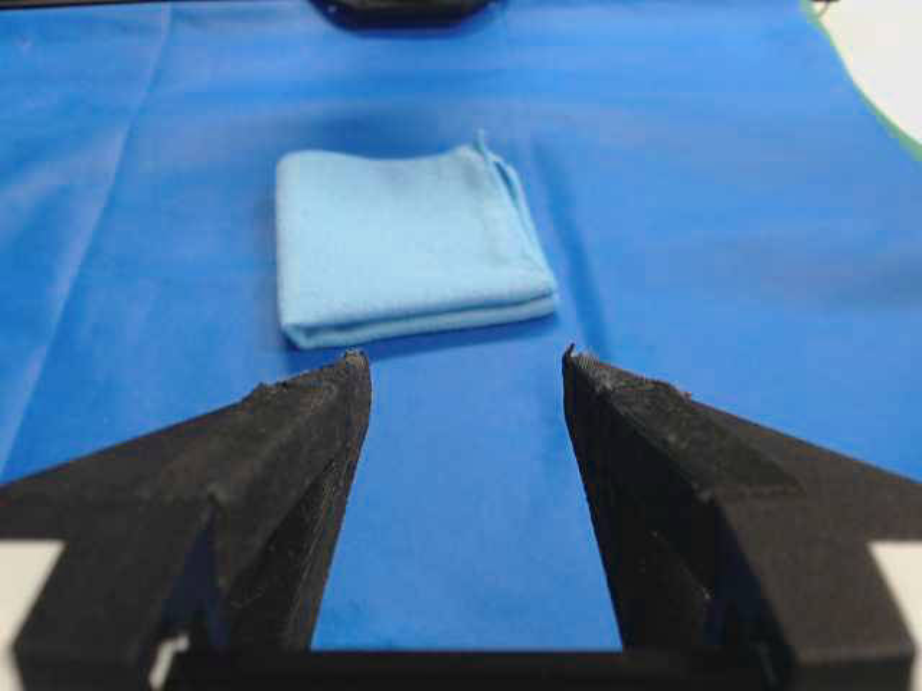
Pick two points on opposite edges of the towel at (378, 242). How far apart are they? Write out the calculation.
Physical size ≈ 14.4 cm
Endpoints: (277, 252), (534, 228)
Size in pixels = √((534 − 277)² + (252 − 228)²) = 258 px
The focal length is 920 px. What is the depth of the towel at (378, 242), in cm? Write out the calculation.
Distance = focal length × physical size ÷ size in pixels = 920 × 14.4 ÷ 258 = 51.3 cm
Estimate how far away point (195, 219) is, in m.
0.55
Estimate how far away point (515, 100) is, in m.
0.64
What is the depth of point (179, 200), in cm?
56.1
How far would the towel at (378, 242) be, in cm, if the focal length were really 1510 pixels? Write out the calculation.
Distance = focal length × physical size ÷ size in pixels = 1510 × 14.4 ÷ 258 = 84.3 cm
